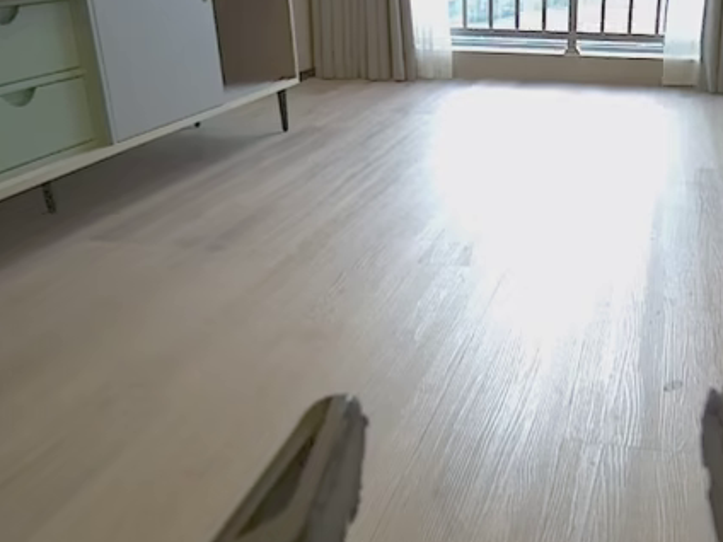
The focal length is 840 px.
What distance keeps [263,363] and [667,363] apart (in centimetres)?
59.7

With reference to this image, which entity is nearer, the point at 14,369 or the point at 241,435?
the point at 241,435

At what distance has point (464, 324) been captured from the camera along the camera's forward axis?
54.44 inches

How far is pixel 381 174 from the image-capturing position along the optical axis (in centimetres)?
227.2

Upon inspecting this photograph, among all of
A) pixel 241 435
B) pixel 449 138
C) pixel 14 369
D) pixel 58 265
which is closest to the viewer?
pixel 241 435

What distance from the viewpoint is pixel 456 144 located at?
8.367ft

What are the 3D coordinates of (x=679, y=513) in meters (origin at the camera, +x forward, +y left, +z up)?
(0.901, -0.351, -0.272)

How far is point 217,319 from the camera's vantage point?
147.5cm

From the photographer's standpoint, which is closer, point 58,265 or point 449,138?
point 58,265

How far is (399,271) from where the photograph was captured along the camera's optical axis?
5.322ft

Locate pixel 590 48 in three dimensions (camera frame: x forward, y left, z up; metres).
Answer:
(3.478, -0.957, 0.934)

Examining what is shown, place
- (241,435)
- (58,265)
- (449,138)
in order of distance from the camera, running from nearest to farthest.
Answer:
(241,435) < (58,265) < (449,138)

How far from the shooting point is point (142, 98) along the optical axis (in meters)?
1.982

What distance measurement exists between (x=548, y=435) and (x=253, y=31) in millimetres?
1735

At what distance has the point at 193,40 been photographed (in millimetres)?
2150

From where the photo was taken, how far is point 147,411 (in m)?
1.207

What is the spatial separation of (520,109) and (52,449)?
2186 millimetres

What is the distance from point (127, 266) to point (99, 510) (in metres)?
0.768

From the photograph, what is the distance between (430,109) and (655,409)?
80.75 inches

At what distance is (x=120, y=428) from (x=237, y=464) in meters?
0.188

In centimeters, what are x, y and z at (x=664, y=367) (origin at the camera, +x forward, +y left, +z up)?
(119.2, -44.0, -14.3)

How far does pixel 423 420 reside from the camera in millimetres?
1127
